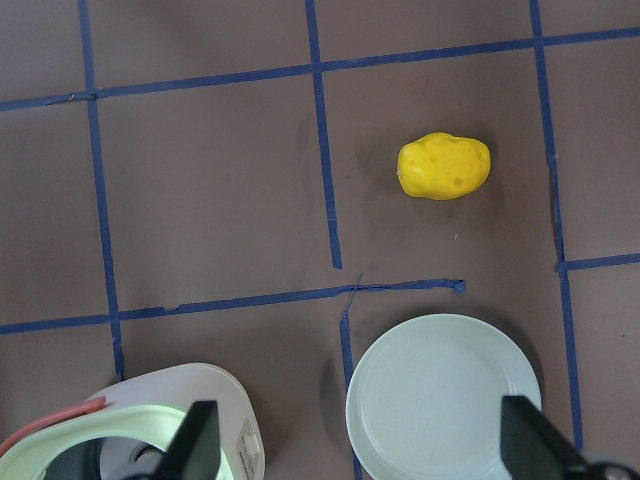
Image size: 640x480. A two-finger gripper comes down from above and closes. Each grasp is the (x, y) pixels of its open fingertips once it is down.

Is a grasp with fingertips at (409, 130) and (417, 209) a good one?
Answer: Yes

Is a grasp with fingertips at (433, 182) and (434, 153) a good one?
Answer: No

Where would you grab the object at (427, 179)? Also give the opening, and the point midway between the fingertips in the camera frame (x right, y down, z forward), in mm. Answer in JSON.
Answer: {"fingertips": [[439, 209], [442, 126]], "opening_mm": 84, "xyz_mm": [121, -73, 471]}

